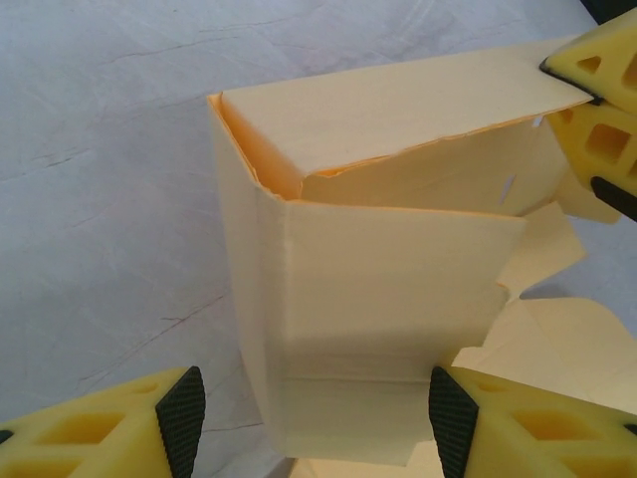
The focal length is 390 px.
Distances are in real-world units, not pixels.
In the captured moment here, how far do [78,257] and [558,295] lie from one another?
24.5 cm

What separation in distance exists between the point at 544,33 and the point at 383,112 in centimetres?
34.6

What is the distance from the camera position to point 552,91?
0.11m

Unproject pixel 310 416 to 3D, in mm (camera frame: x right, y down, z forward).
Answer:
(-1, 48, 105)

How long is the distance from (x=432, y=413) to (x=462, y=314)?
0.03m

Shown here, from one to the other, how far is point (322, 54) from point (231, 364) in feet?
0.59

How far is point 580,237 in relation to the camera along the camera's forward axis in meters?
0.25

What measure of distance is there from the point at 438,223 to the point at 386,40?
0.759 ft

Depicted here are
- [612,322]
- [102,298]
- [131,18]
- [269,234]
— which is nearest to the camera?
[269,234]

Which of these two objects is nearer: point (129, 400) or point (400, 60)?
point (129, 400)

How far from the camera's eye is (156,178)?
166 mm

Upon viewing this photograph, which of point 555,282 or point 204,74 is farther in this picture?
point 555,282

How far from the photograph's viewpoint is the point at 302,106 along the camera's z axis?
0.283ft

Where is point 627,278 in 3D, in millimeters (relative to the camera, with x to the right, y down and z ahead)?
(205, 25, 252)

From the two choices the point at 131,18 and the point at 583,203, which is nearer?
the point at 131,18

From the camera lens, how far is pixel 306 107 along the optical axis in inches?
3.40

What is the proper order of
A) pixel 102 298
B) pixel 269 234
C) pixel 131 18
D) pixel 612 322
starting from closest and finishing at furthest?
pixel 269 234 < pixel 102 298 < pixel 131 18 < pixel 612 322

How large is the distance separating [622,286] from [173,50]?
300mm

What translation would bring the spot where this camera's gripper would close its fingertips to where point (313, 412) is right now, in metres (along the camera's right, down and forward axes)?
(-0.001, 0.011, 0.011)

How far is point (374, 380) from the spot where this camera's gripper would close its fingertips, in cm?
1.4

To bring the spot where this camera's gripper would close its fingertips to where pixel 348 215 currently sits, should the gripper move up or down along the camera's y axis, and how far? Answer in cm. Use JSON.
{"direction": "up", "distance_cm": 3.9}

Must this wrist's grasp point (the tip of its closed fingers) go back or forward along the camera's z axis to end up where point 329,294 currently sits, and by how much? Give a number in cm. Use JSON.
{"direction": "back", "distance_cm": 1.8}

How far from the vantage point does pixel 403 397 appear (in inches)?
3.90

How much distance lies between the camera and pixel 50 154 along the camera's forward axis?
15.4cm

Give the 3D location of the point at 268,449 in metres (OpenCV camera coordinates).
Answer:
(-0.016, 0.077, 0.143)

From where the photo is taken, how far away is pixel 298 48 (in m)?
0.23

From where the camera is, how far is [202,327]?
150mm
